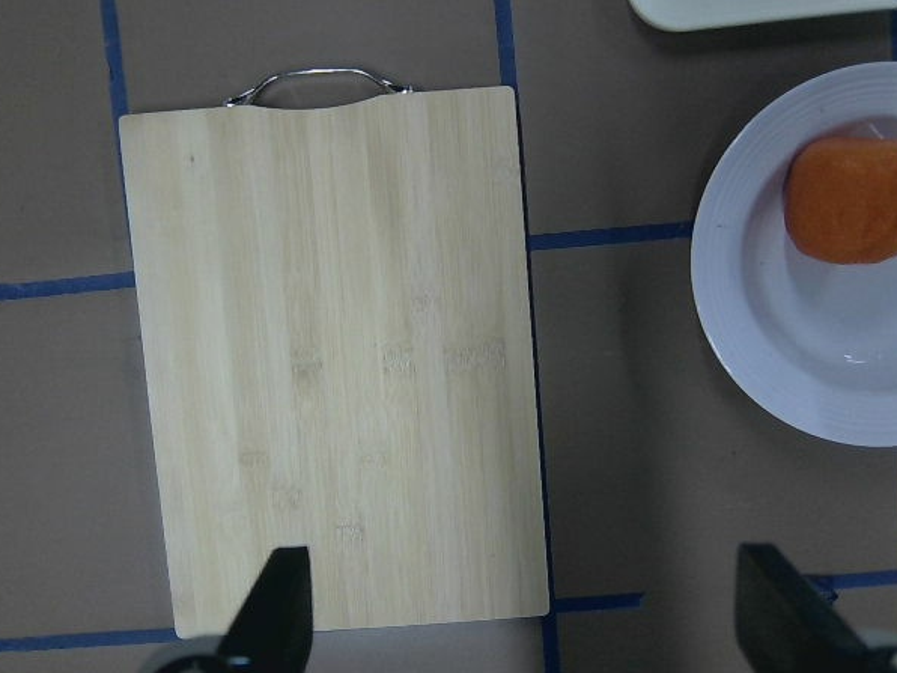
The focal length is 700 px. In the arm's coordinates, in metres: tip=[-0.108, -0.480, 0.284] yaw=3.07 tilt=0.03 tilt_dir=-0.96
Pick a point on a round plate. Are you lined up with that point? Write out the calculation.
Round plate: pixel (831, 345)
Going straight down, the gripper lands at: (492, 370)
Error right in the picture ≈ 0.209 m
Error up in the picture ≈ 0.015 m
Picture right, in the arm's axes = (cos(yaw), sin(yaw)) = (cos(3.07), sin(3.07)) = (-0.997, 0.072)
Picture up, in the arm's axes = (-sin(yaw), cos(yaw)) = (-0.072, -0.997)
Move = error right * picture right + error up * picture up = 0.209 * (-0.997, 0.072) + 0.015 * (-0.072, -0.997) = (-0.209, 0.000) m
New position = tip + move = (-0.108, -0.480) + (-0.209, 0.000) = (-0.317, -0.480) m
Distance to move = sqrt((-0.209)^2 + 0.000^2) = 0.209 m
Lined up (within 0.02 m)? 0.209 >= 0.02, so no
